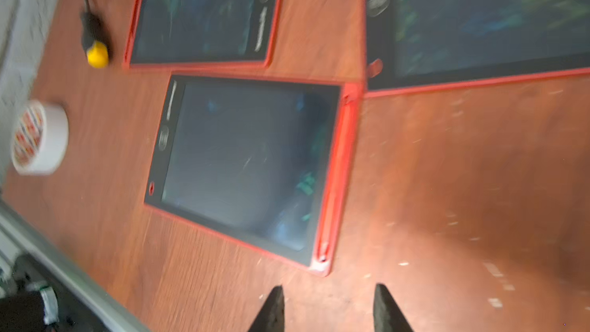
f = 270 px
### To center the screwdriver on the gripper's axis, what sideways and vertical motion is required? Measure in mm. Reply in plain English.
Roughly 304 millimetres left and 52 millimetres up.

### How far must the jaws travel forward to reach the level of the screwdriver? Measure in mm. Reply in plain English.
Roughly 292 millimetres ahead of the tips.

